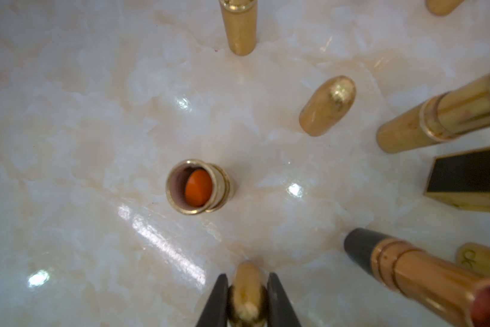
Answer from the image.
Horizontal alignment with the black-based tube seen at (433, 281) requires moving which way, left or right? My answer: right.
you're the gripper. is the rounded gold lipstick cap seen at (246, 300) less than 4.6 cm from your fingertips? yep
